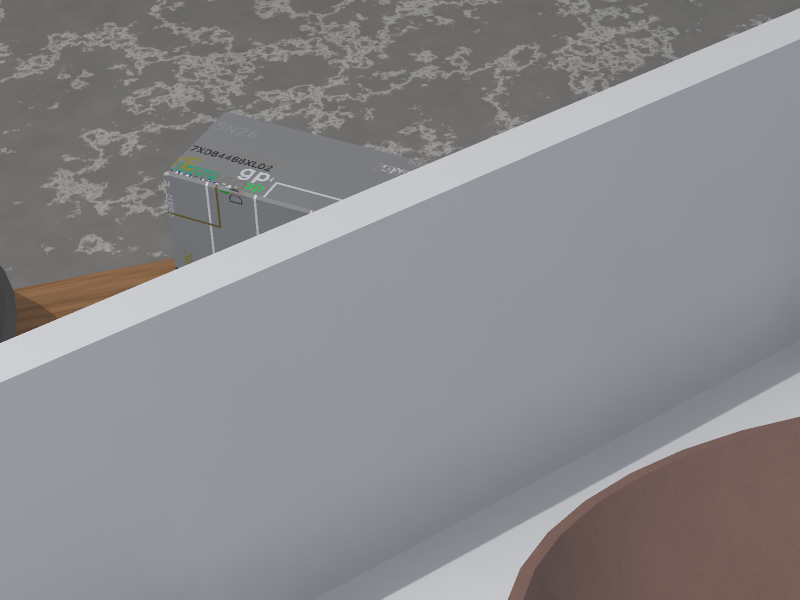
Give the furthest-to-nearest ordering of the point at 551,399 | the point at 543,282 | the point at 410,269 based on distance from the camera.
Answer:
the point at 551,399 → the point at 543,282 → the point at 410,269

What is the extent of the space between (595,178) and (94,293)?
0.20 meters

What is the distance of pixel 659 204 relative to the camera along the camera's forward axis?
0.47m

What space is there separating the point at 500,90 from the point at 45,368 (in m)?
1.72

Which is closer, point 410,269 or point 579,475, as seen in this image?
point 410,269

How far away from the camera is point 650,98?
0.45m

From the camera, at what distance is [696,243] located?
0.49 m

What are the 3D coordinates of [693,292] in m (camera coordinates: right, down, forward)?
(0.085, -0.002, 0.501)

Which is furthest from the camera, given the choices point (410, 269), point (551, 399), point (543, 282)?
point (551, 399)

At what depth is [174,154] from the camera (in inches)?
77.70

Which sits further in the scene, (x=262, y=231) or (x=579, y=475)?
(x=579, y=475)

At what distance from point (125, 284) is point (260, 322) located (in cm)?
19.1

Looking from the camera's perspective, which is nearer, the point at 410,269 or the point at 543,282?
the point at 410,269

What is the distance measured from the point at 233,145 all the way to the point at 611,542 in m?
0.18

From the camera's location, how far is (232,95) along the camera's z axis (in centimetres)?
206.7

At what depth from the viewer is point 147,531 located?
418 millimetres

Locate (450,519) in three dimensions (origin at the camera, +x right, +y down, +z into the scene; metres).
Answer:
(0.014, 0.062, 0.490)

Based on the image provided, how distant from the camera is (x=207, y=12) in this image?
7.284 ft

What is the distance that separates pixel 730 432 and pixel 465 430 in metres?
0.09

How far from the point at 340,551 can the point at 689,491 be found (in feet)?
0.39

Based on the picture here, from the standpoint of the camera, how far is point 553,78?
2.08 metres

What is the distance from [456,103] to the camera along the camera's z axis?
2.04 metres

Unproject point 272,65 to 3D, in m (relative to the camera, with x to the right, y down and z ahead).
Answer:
(-0.155, -0.286, 2.117)
